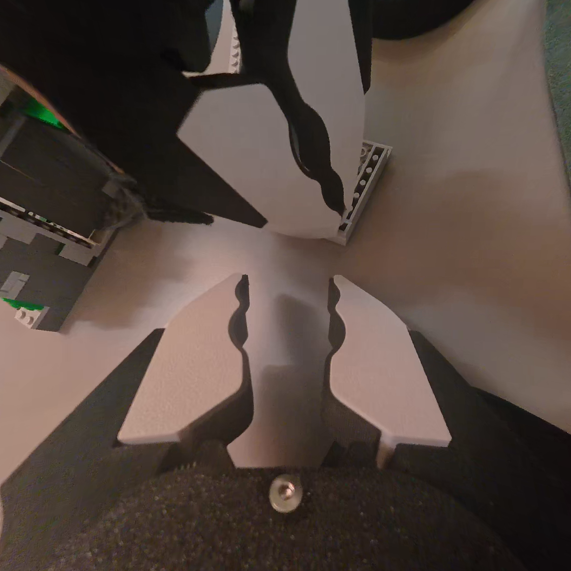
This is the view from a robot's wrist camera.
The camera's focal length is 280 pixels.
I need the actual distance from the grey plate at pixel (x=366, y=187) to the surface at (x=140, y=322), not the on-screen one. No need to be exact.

16 centimeters

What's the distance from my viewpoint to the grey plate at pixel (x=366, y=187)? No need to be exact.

15 centimeters

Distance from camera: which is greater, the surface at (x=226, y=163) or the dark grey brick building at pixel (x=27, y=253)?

The dark grey brick building at pixel (x=27, y=253)

